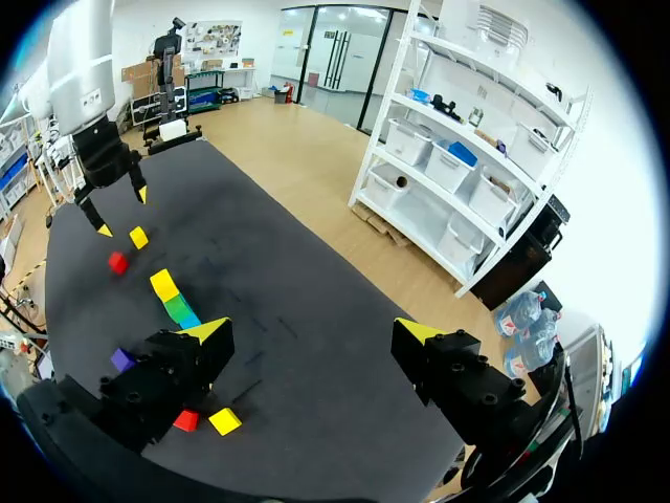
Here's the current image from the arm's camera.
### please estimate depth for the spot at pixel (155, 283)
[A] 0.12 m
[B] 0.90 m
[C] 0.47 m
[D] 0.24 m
[D]

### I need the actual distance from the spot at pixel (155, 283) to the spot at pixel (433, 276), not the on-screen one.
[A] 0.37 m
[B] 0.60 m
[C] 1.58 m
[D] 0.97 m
[C]

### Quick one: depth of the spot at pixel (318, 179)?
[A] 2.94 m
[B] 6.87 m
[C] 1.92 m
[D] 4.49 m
[C]

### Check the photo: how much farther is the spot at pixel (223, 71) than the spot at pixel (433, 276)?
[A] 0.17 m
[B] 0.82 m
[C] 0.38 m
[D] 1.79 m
[B]

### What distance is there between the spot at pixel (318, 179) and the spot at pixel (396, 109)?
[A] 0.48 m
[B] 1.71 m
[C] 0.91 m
[B]

